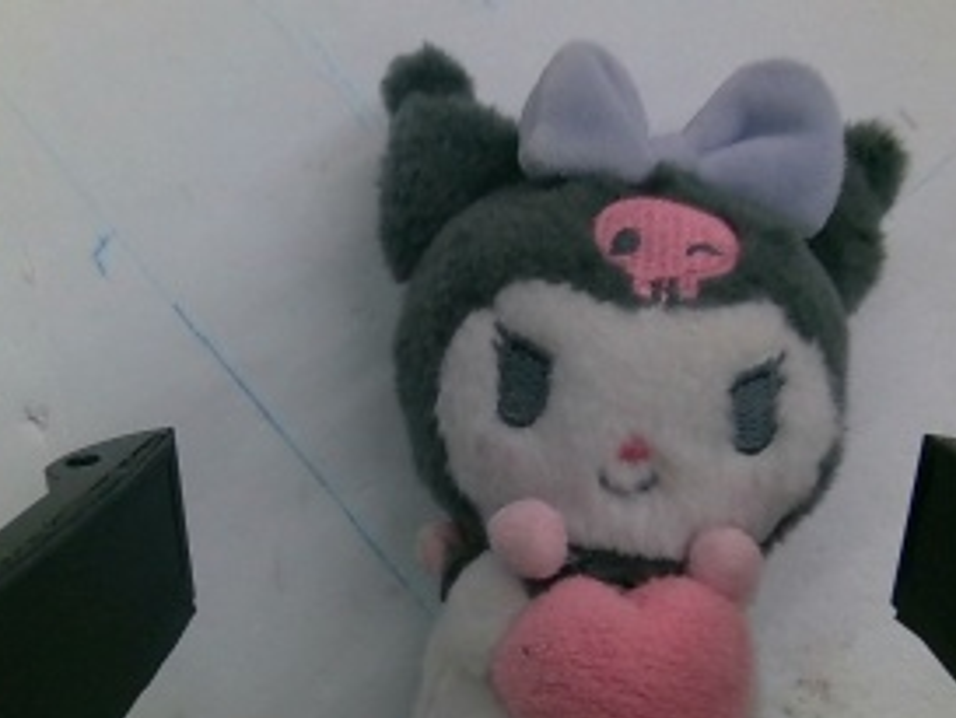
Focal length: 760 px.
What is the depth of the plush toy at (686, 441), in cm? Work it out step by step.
True size ≈ 5.7 cm
Endpoints: (411, 441), (838, 441)
Size in pixels = 838 - 411 = 427 px
Depth = focal length × true size / size in pixels = 760 × 5.7 / 427 = 10.1 cm
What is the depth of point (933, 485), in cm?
9.1
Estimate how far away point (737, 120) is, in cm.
11.1
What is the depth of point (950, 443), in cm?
8.9
